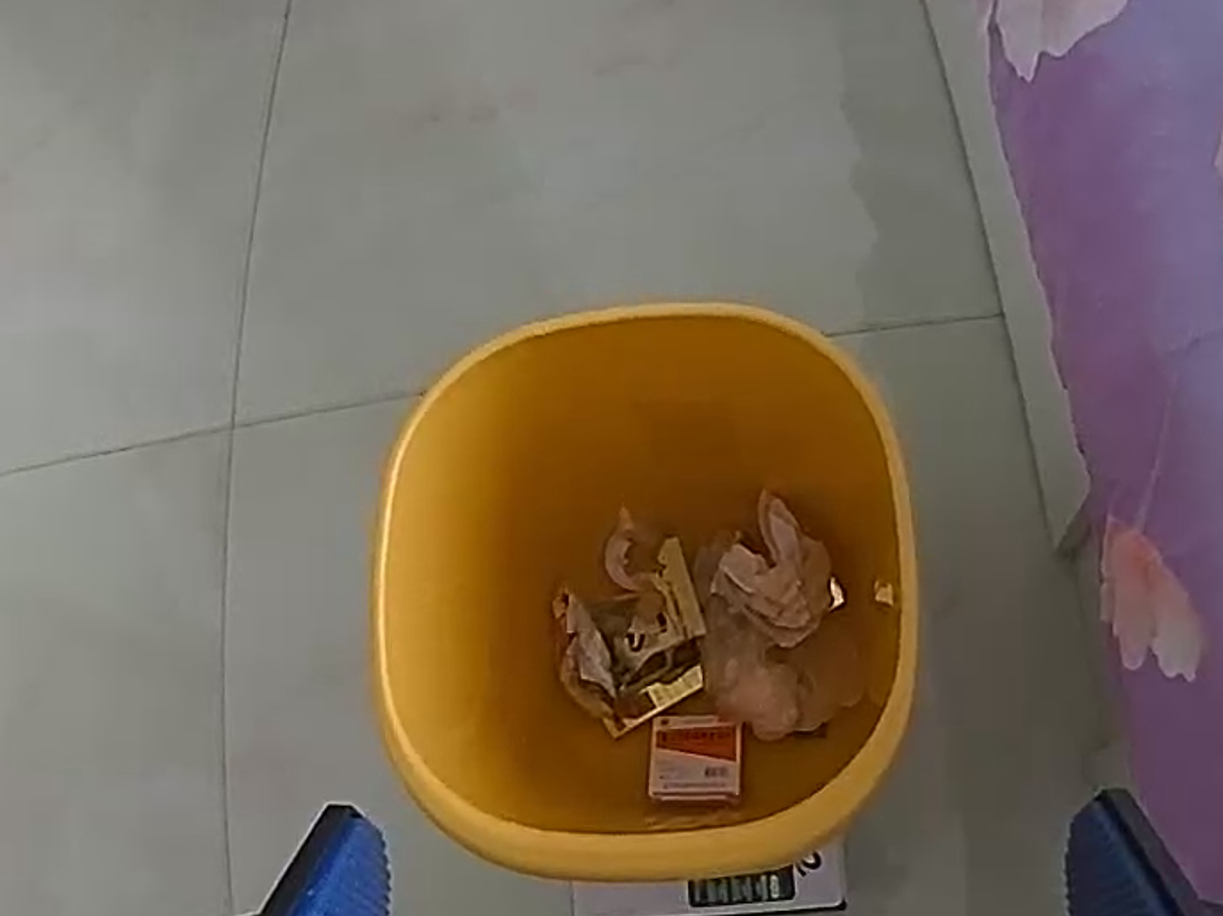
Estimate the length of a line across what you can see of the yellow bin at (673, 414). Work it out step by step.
True size ~ 22.9 cm
Opposite edges: (645, 307), (645, 881)
Apparent size = 881 - 307 = 574 px
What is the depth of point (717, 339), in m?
0.46
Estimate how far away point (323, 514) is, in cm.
85.2
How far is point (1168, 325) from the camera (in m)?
0.36
